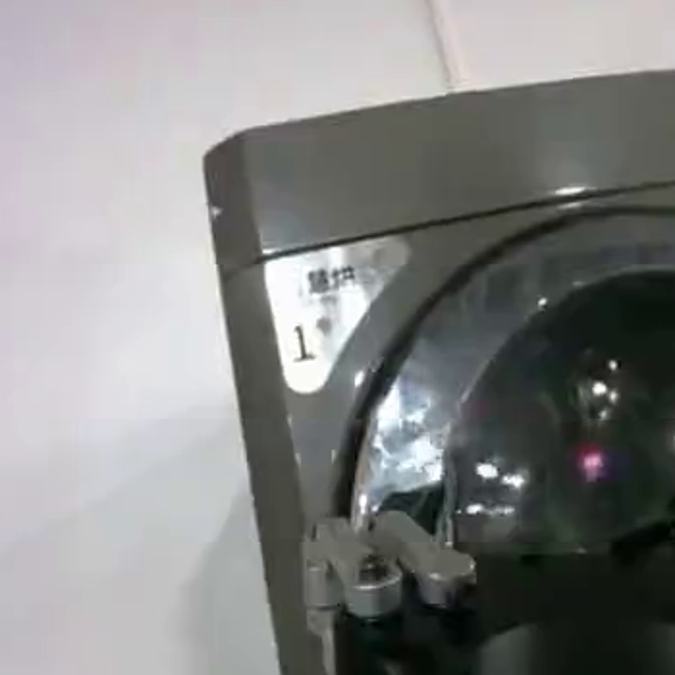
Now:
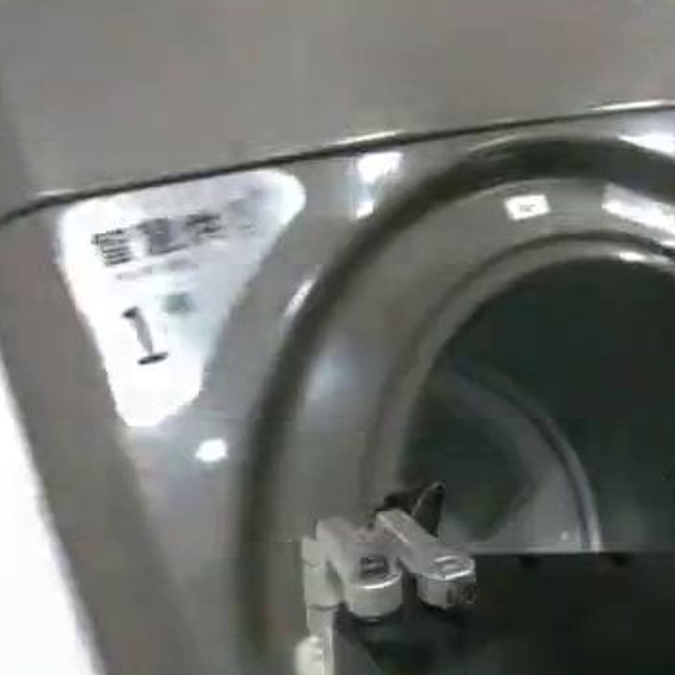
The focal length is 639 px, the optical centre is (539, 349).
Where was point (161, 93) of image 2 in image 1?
[335, 187]
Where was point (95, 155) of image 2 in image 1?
[294, 229]
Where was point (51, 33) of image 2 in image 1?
[283, 154]
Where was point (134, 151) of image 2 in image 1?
[315, 225]
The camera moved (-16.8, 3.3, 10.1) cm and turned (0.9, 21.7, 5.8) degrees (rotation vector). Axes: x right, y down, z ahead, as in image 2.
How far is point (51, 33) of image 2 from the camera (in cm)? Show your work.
In image 1: (283, 154)
Lens distortion: small
Without the rotation = (283, 154) rotated by (-0.9, -21.7, -5.8) degrees = (-92, 160)
Shift in x = -92 − 51 = -143 px
Pixels from centre = -92 − 539 = -631 px
Depth = (focal length × move right − pixels from centre × move ahead) / shift = (639 × (-16.8) − (-631) × 10.1) / (-143) = (-10735.2 − (-6373.1)) / (-143) = -4362.1 / (-143) = 30.5 cm
